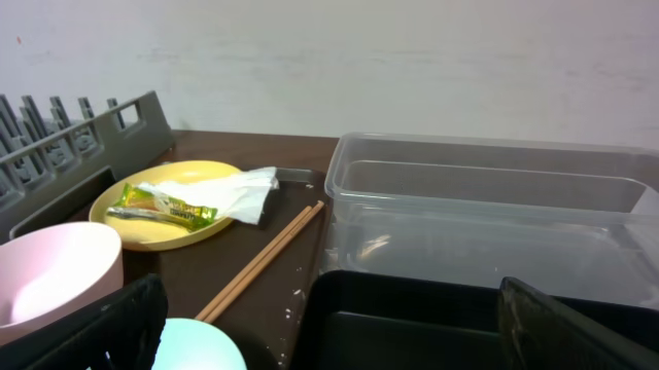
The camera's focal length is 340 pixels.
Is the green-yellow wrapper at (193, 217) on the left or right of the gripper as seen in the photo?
Left.

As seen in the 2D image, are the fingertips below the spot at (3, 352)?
No.

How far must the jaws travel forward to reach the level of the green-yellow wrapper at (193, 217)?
Around 10.2 inches.

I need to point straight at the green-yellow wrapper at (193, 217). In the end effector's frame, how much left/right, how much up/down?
Left 6.1 inches, down 4.8 inches.

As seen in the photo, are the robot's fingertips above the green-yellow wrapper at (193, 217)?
No.

